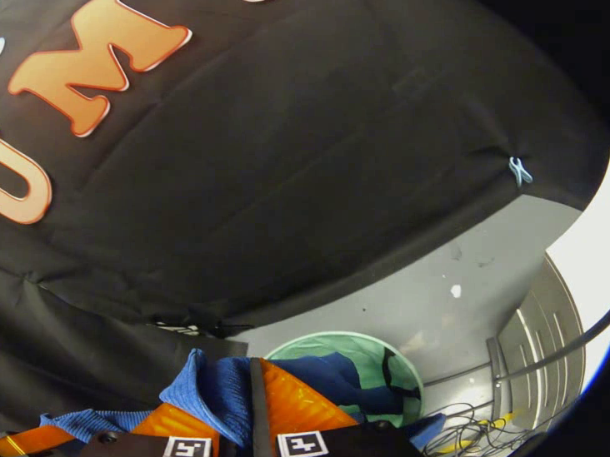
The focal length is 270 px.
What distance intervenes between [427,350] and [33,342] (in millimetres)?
1431

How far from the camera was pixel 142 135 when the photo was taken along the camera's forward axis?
0.509 m

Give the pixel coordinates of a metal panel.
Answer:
(537,343)

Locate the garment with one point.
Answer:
(212,389)

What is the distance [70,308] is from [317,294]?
1.032 m

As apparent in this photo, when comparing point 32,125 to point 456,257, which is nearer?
point 32,125

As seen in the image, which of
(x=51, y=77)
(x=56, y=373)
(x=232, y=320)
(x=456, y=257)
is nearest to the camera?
(x=51, y=77)

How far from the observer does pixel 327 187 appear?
0.781 meters

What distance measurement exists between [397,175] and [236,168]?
502 mm

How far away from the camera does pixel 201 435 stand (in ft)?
0.192

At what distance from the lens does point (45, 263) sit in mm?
590

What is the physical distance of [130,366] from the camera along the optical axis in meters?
0.741

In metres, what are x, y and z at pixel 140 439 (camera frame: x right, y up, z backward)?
(-0.043, -0.072, -0.044)

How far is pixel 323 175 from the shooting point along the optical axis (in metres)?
0.747

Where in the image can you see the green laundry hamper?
(399, 364)

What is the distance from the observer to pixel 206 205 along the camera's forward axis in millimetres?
696

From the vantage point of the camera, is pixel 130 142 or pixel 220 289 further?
pixel 220 289

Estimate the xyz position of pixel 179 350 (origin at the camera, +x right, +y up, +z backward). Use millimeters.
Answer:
(-522, -615, -972)

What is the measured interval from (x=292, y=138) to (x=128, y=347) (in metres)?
1.019

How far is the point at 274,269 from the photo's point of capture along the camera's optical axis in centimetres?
97.1
